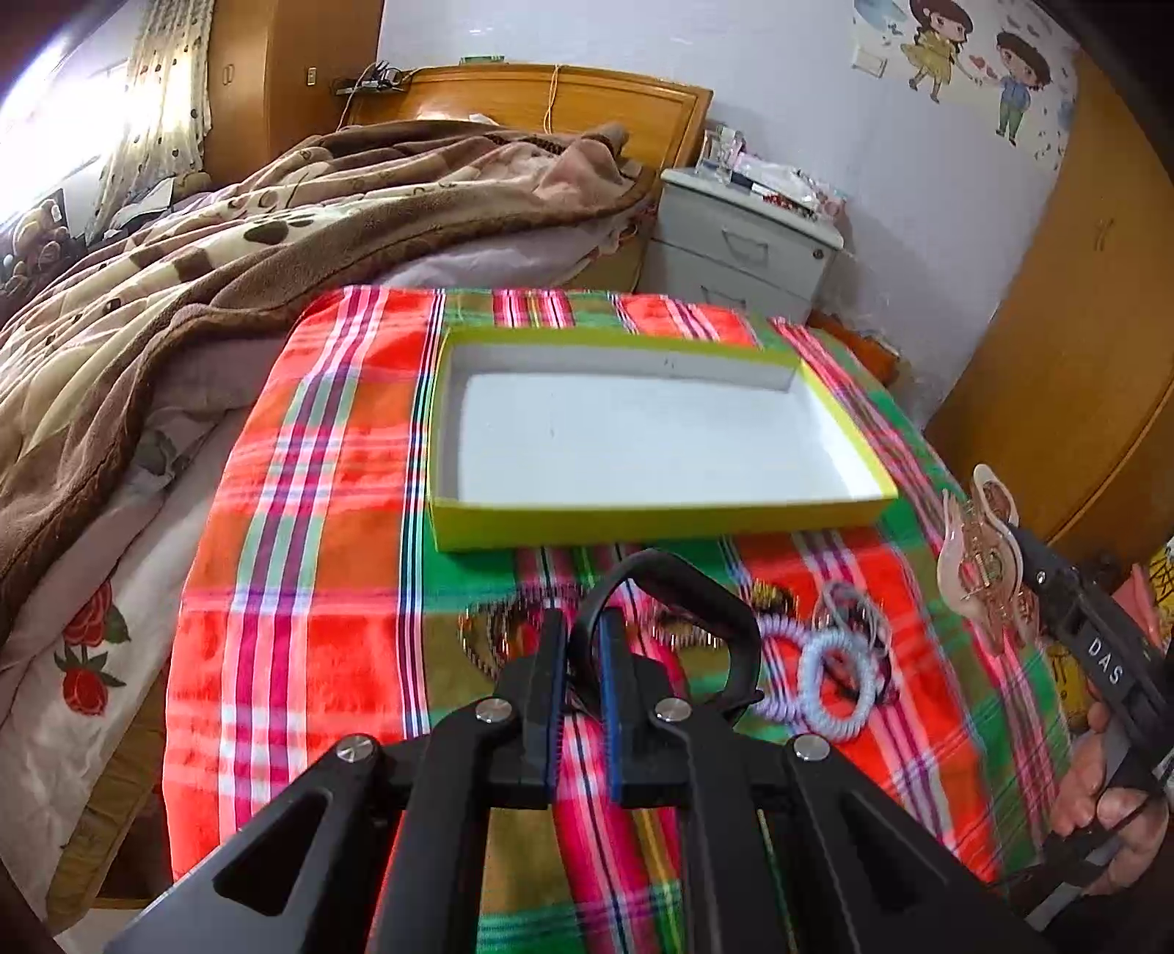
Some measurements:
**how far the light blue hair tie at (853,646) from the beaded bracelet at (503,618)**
About 16.9cm.

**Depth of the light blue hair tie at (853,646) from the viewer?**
About 18.6cm.

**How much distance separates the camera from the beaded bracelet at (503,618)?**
About 18.4cm.

